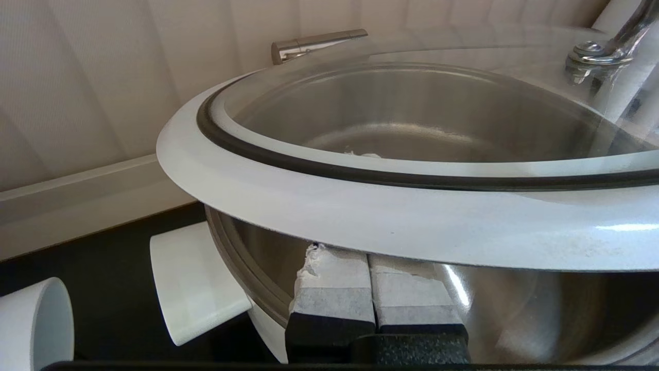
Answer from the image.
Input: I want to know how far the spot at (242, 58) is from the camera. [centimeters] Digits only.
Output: 40.2
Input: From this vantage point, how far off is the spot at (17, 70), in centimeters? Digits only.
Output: 32.4
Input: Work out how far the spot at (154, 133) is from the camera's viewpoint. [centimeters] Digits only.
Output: 41.2
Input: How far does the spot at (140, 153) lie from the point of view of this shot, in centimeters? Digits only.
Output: 41.8
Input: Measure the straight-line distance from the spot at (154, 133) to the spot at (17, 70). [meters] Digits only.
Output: 0.133
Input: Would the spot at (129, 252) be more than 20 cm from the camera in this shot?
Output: Yes
